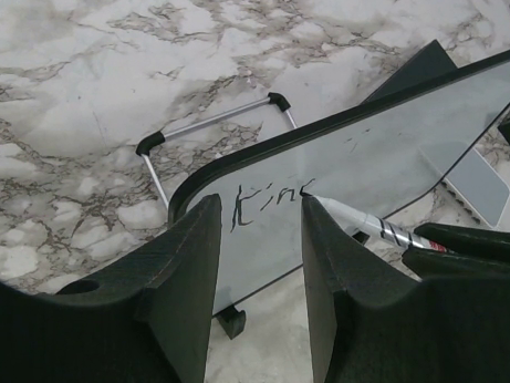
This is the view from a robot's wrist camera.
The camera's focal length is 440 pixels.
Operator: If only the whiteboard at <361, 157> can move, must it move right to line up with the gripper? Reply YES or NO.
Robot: NO.
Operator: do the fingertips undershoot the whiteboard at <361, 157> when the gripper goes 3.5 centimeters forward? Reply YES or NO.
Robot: YES.
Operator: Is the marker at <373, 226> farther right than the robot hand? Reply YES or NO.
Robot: YES.
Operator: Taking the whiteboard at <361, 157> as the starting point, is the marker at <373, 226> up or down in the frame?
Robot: Down.
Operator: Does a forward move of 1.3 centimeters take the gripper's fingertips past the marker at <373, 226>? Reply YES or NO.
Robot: NO.
